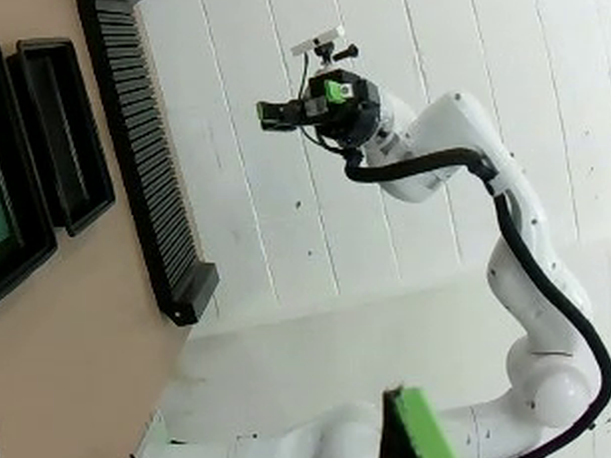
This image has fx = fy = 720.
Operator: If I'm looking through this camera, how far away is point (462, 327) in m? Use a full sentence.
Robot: Relative to the camera, point (462, 327) sits at a depth of 2.1 metres.
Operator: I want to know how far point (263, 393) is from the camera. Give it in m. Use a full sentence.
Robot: The depth at point (263, 393) is 2.2 metres.
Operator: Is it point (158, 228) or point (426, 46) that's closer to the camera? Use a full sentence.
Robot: Looking at point (158, 228) and point (426, 46), what sits nearer the lens is point (158, 228).
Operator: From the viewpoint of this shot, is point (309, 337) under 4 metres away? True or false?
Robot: true
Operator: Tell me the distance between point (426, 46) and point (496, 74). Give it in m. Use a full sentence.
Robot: The 3D distance between point (426, 46) and point (496, 74) comes to 0.2 metres.
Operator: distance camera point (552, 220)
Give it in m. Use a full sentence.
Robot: The depth at point (552, 220) is 2.1 metres.
